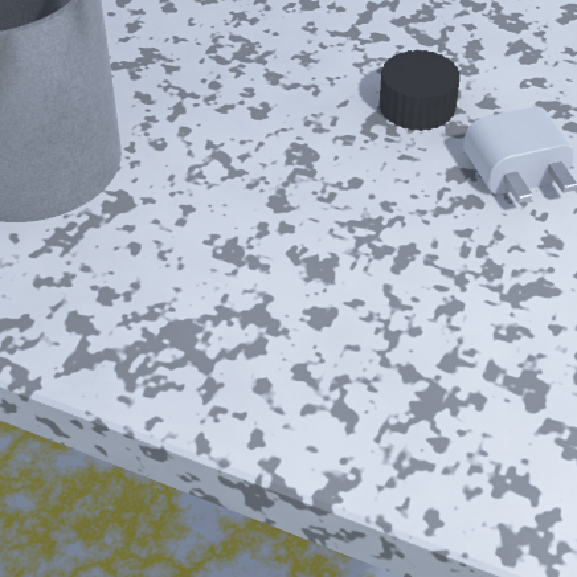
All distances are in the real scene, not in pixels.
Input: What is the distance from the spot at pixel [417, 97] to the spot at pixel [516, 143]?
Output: around 5.6 centimeters
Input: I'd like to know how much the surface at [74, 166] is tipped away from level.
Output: around 89 degrees
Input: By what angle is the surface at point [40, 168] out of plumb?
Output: around 1 degree
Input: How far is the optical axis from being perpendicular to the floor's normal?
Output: around 48 degrees
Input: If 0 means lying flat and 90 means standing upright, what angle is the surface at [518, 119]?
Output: around 0 degrees
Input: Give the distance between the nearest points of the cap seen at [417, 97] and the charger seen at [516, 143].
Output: around 2.4 centimeters
